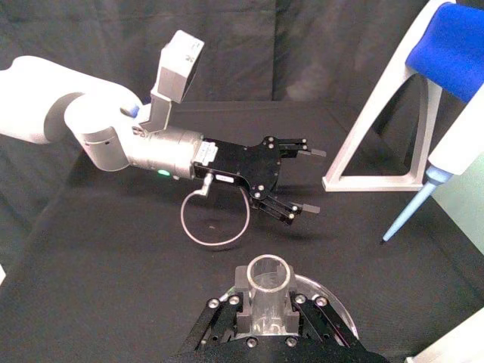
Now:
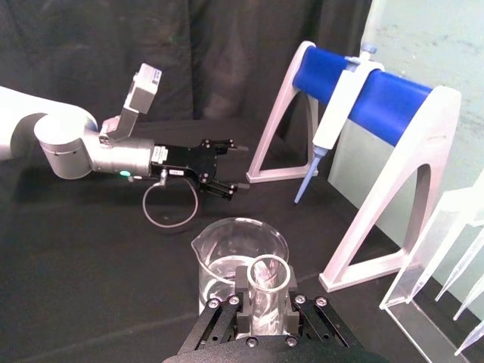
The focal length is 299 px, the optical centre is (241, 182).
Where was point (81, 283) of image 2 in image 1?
[99, 298]
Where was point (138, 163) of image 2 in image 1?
[177, 163]
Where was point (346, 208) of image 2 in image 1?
[462, 248]
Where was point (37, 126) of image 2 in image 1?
[68, 110]
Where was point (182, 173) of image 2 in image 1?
[232, 180]
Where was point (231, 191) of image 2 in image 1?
[291, 215]
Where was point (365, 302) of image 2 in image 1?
out of view
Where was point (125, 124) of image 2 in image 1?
[158, 114]
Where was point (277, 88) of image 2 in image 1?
[382, 67]
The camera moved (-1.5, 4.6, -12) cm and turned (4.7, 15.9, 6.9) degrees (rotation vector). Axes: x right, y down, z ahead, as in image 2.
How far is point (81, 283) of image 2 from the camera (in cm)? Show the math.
In image 1: (99, 298)
Lens distortion: small
With the camera's turn undone = (99, 298) rotated by (-4.7, -15.9, -6.9) degrees = (-9, 380)
Parallax in y = 380 - 283 = 97 px
Pixels from centre = 380 - 182 = 198 px
Depth = (focal length · move down - pixels from centre · move ahead) / parallax = (299 · 4.6 - 198 · (-12)) / 97 = (1375.4 - (-2376)) / 97 = 3751.4 / 97 = 38.7 cm
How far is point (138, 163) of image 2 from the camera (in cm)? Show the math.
In image 1: (177, 163)
Lens distortion: small
With the camera's turn undone = (177, 163) rotated by (-4.7, -15.9, -6.9) degrees = (82, 201)
Parallax in x = 82 - 138 = -56 px
Pixels from centre = 82 - 241 = -159 px
Depth = (focal length · move right - pixels from centre · move ahead) / parallax = (299 · (-1.5) - (-159) · (-12)) / (-56) = (-448.5 - 1908) / (-56) = -2356.5 / (-56) = 42.1 cm
